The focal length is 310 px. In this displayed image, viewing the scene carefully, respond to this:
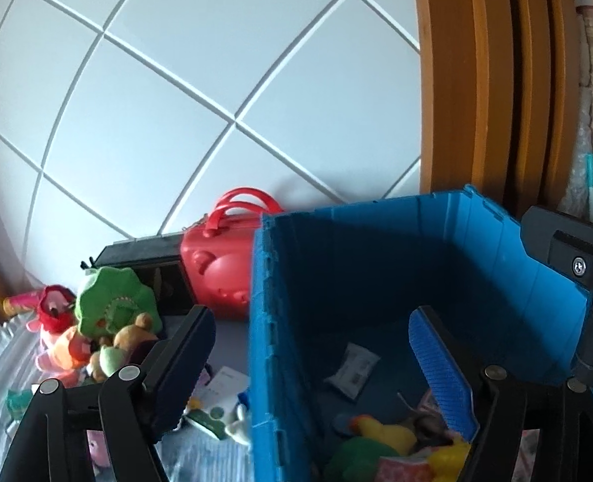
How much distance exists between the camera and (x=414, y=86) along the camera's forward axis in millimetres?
641

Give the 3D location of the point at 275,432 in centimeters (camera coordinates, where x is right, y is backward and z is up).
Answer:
(-1.7, -19.5, -14.0)

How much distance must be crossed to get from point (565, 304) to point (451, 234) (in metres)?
0.303

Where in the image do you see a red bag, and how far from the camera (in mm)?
(219,270), 624 mm

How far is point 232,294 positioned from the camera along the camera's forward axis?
25.36 inches

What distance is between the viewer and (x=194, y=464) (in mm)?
414

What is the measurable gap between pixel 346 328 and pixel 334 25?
0.679m

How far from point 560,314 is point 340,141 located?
58.9cm

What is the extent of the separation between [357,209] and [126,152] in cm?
57.2

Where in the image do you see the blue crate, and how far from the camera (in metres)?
(369, 264), 0.586 metres

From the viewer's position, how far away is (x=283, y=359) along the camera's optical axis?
285 mm

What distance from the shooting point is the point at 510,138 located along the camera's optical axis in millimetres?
559

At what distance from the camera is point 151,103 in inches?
24.18

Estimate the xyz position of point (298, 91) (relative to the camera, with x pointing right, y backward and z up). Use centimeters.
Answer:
(0.1, -63.6, 33.6)

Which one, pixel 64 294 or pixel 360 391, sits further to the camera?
pixel 64 294

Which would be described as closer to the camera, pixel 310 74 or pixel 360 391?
pixel 360 391

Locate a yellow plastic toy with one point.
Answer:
(449, 460)

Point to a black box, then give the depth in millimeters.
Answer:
(139,254), 695 millimeters

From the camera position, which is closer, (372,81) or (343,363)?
(343,363)

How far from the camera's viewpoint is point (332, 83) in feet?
2.074

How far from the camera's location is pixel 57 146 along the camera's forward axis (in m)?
0.624
